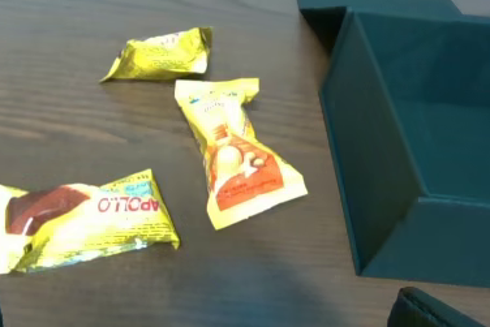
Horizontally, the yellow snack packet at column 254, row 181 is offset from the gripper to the right.
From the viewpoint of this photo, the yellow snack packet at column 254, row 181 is 27.4 cm away.
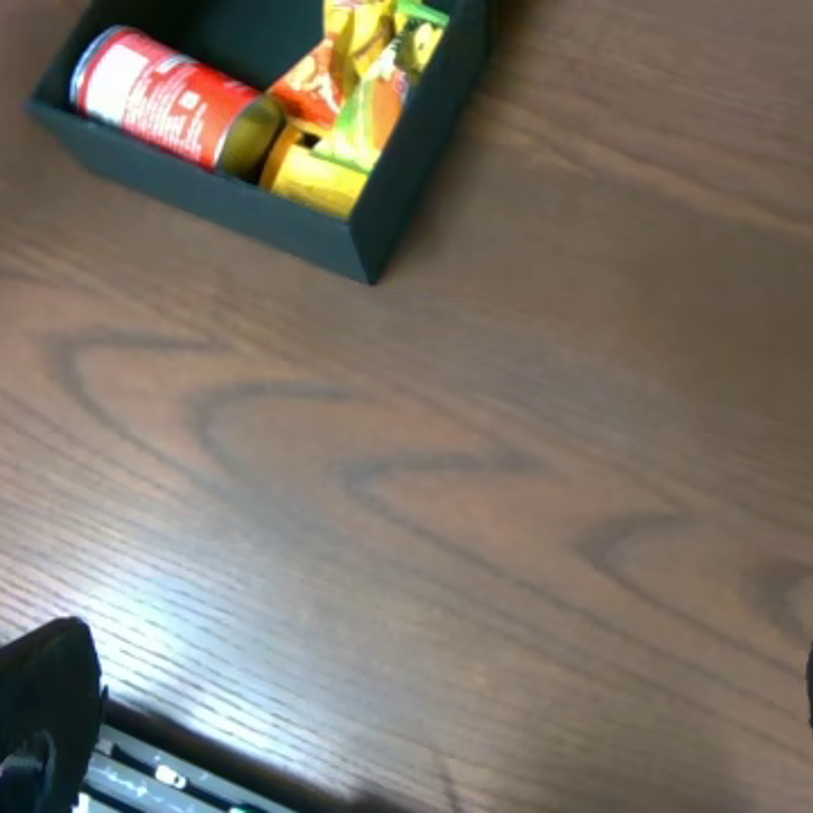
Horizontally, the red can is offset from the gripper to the left.
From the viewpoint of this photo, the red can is 39.4 cm away.
